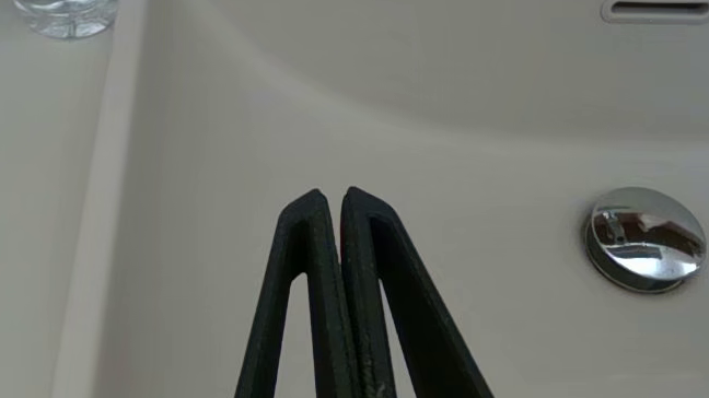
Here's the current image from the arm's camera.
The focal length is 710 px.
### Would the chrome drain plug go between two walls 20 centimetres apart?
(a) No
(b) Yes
(b)

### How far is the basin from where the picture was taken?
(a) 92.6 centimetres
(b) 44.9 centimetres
(b)

